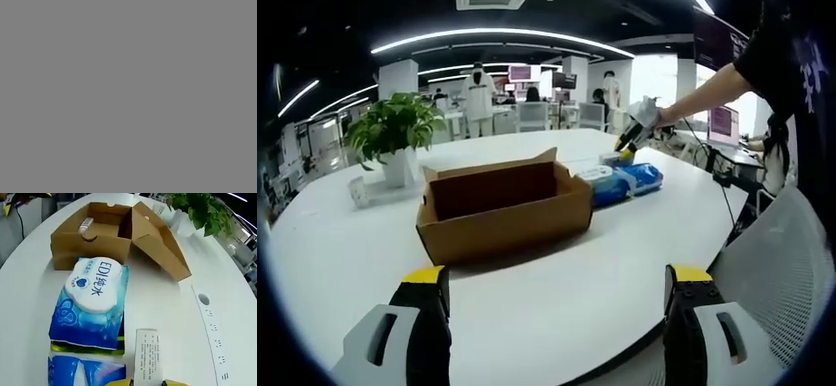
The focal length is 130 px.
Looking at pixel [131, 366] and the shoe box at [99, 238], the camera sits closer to pixel [131, 366].
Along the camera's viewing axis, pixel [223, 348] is 225 mm out.
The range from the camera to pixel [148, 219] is 446 mm.
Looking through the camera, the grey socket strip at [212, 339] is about 234 mm away.
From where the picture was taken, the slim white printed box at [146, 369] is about 99 mm away.
